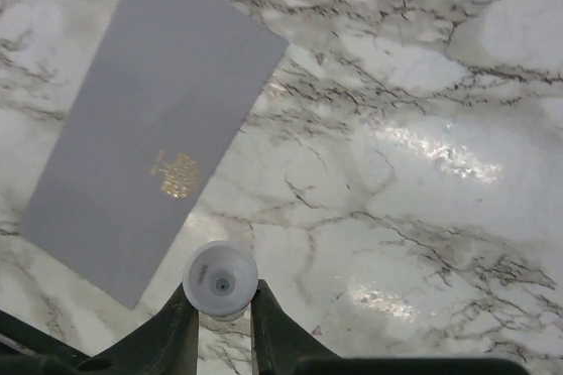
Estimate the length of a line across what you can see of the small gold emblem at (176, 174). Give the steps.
Physical span ≈ 3.5 cm
Edge pixels: (154, 164), (199, 185)
Span in the image = √((199 - 154)² + (185 - 164)²) = 50 px
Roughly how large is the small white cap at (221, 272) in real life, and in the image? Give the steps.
Physical span ≈ 2.0 cm
Edge pixels: (208, 314), (232, 242)
Span in the image = √((232 - 208)² + (314 - 242)²) = 76 px
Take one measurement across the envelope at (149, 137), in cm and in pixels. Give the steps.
Physical span ≈ 10.9 cm
Edge pixels: (78, 96), (211, 174)
Span in the image = √((211 - 78)² + (174 - 96)²) = 154 px
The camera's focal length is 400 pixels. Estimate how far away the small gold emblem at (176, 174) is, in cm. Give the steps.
Distance from the camera = focal length · physical span / span in the image = 400 · 3.5 / 50 = 28.0 cm
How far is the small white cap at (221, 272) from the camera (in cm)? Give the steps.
Distance from the camera = focal length · physical span / span in the image = 400 · 2.0 / 76 = 10.5 cm
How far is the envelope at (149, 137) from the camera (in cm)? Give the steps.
Distance from the camera = focal length · physical span / span in the image = 400 · 10.9 / 154 = 28.3 cm
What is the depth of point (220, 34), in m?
0.251
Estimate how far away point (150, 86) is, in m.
0.265
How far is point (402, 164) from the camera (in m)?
0.250
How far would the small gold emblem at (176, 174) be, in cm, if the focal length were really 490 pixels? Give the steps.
Distance from the camera = focal length · physical span / span in the image = 490 · 3.5 / 50 = 34.3 cm
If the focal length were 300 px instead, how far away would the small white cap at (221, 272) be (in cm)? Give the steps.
Distance from the camera = focal length · physical span / span in the image = 300 · 2.0 / 76 = 7.9 cm
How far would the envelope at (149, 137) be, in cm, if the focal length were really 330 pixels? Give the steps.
Distance from the camera = focal length · physical span / span in the image = 330 · 10.9 / 154 = 23.4 cm
